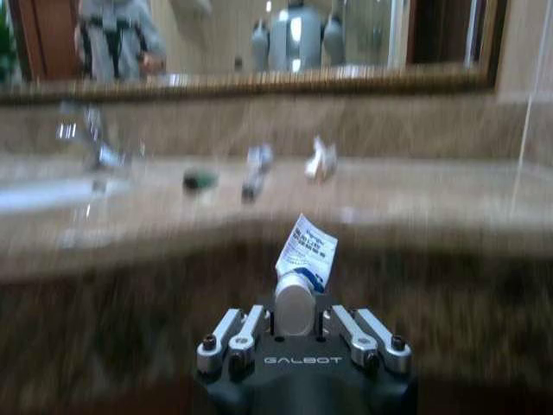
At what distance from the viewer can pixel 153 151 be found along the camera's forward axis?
0.846 meters
